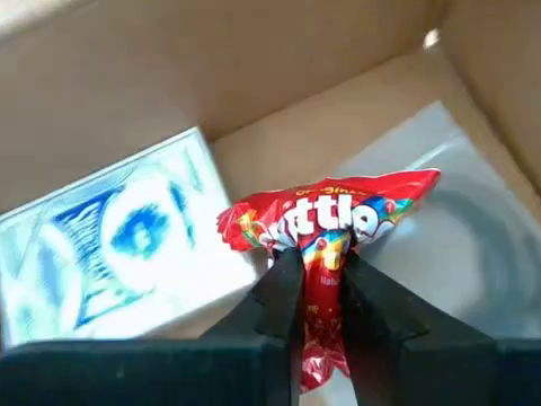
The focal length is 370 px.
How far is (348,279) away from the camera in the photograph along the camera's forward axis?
0.084m

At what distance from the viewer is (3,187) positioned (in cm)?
13.7

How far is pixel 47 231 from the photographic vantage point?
146 millimetres

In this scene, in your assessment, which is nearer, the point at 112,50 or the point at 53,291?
the point at 112,50

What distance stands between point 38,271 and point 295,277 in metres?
0.112

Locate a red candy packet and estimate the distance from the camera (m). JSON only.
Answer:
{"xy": [328, 220], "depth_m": 0.096}

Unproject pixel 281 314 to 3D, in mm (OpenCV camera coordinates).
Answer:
(2, 20, 66)

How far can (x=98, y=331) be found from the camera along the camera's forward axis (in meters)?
0.132

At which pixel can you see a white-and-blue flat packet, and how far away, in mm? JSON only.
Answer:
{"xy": [106, 254], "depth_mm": 140}

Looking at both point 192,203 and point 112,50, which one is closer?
point 112,50

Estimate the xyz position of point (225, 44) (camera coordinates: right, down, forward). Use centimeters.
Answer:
(-1.4, -5.0, 11.6)

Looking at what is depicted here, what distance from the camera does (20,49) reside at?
92mm

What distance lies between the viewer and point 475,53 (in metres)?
0.145

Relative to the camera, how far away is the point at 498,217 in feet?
0.471

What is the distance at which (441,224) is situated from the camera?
147 mm

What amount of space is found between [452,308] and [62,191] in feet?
0.534

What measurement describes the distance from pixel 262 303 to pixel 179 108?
0.299 feet

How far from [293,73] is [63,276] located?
11.8 centimetres
